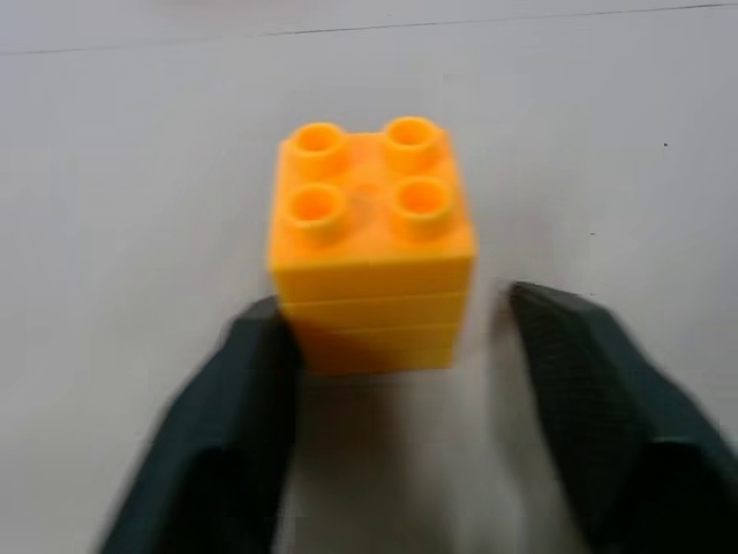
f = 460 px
the spot at (156, 451) vs the spot at (526, 406) closest ... The spot at (156, 451).
the spot at (446, 352) vs the orange-yellow cube at (373, 248) closest ... The orange-yellow cube at (373, 248).
line length the spot at (526, 406) to the orange-yellow cube at (373, 248) ... 5 centimetres.
viewer distance to the spot at (358, 347) ... 9 centimetres.
distance camera to the spot at (487, 521) ... 8 centimetres.
